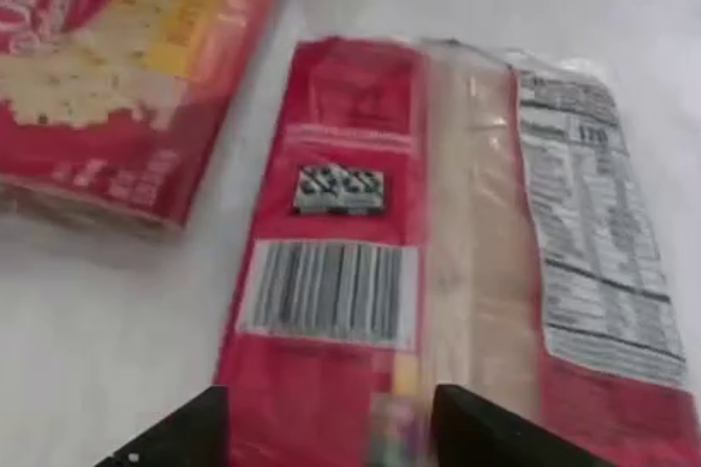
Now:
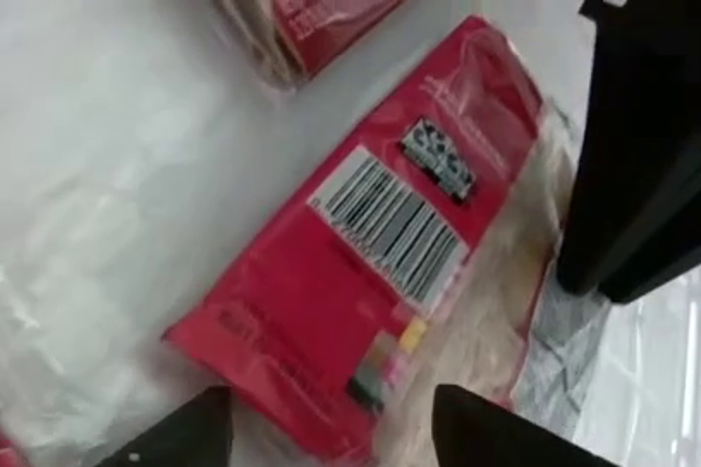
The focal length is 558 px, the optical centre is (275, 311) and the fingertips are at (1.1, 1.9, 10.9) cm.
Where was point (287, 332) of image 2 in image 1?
out of view
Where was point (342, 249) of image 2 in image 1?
[292, 346]
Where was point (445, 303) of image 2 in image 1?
[422, 316]
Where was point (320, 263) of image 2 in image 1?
[279, 375]
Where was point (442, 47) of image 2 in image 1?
[289, 92]
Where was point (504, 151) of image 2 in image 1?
[404, 127]
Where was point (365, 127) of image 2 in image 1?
[257, 219]
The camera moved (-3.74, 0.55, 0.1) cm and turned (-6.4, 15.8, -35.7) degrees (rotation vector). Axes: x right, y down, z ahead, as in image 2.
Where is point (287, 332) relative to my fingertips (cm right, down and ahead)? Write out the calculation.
In image 1: out of view, so can't triangulate
Depth by eye ≈ 10.5 cm
Right of the camera = (x − centre x) × depth / focal length = (287 − 275) × 10.5 / 558 = 0.2 cm
Down from the camera = (y − centre y) × depth / focal length = (332 − 311) × 10.5 / 558 = 0.4 cm
Offset = (right, down, depth) − fingertips = (0.2, 0.4, 10.5) − (1.1, 1.9, 10.9) = (-0.9, -1.5, -0.4) cm
Between the fingers? maybe
